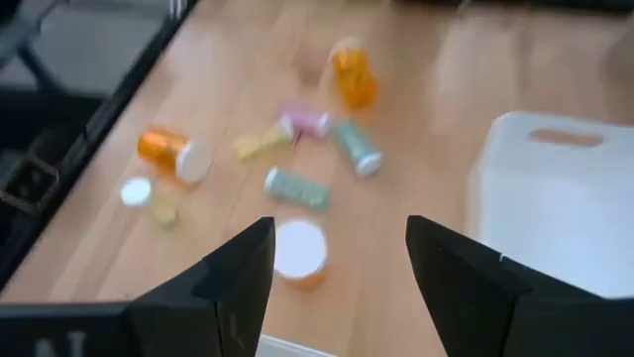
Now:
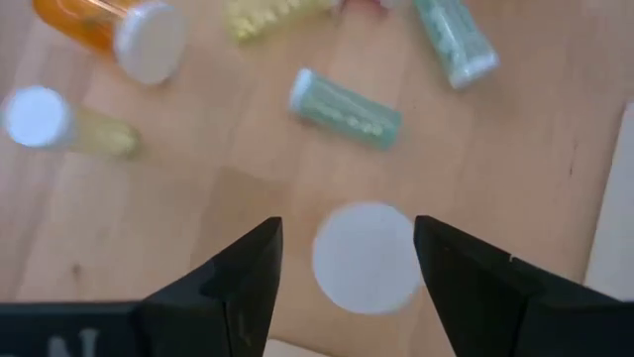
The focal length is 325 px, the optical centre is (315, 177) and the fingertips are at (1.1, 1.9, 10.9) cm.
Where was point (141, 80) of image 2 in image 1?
[185, 181]
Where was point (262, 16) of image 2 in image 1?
[252, 147]
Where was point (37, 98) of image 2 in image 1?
[138, 182]
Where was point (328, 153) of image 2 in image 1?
[289, 218]
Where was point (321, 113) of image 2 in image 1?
[284, 194]
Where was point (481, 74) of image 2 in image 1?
[375, 166]
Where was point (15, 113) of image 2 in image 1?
[125, 188]
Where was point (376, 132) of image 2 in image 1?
[317, 203]
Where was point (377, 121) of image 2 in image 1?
[317, 197]
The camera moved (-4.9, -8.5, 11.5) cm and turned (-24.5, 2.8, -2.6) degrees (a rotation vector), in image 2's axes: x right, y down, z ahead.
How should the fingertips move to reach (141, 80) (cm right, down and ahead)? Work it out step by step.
Match in image 1: (185, 181)
Lens distortion: small
Without the rotation = (185, 181) rotated by (24.5, -2.8, 2.6) degrees = (155, 25)
Shift in y = 25 − 80 = -55 px
Pixels from centre = 25 − 177 = -152 px
Depth = (focal length × move down − pixels from centre × move ahead) / shift = (325 × (-8.5) − (-152) × 11.5) / (-55) = (-2762.5 − (-1748)) / (-55) = -1014.5 / (-55) = 18.4 cm
Right of the camera = (x − centre x) × depth / focal length = (141 − 315) × 18.4 / 325 = -9.9 cm
Down from the camera = (y − centre y) × depth / focal length = (80 − 177) × 18.4 / 325 = -5.5 cm
From the fingertips = (right, down, depth) − fingertips = (-9.9, -5.5, 18.4) − (1.1, 1.9, 10.9) = (-11.0, -7.4, 7.5) cm
Between the fingers? no
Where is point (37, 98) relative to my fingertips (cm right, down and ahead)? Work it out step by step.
Match in image 1: (138, 182)
Lens distortion: small
Without the rotation = (138, 182) rotated by (24.5, -2.8, 2.6) degrees = (101, 23)
Shift in y = 23 − 98 = -75 px
Pixels from centre = 23 − 177 = -154 px
Depth = (focal length × move down − pixels from centre × move ahead) / shift = (325 × (-8.5) − (-154) × 11.5) / (-75) = (-2762.5 − (-1771)) / (-75) = -991.5 / (-75) = 13.2 cm
Right of the camera = (x − centre x) × depth / focal length = (37 − 315) × 13.2 / 325 = -11.3 cm
Down from the camera = (y − centre y) × depth / focal length = (98 − 177) × 13.2 / 325 = -3.2 cm
From the fingertips = (right, down, depth) − fingertips = (-11.3, -3.2, 13.2) − (1.1, 1.9, 10.9) = (-12.4, -5.1, 2.3) cm
Between the fingers? no
